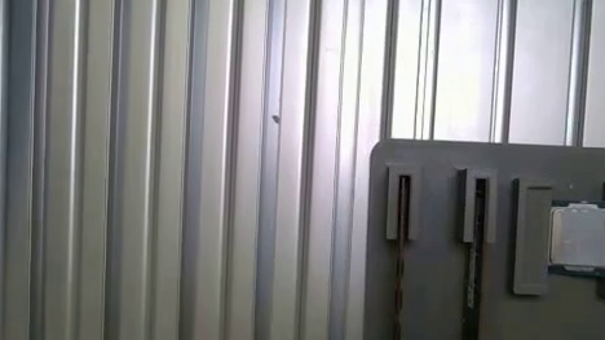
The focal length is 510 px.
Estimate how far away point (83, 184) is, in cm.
26.5
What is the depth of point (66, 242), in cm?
26.6
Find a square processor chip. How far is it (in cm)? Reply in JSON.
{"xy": [586, 229], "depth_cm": 25.1}
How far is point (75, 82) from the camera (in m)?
0.262
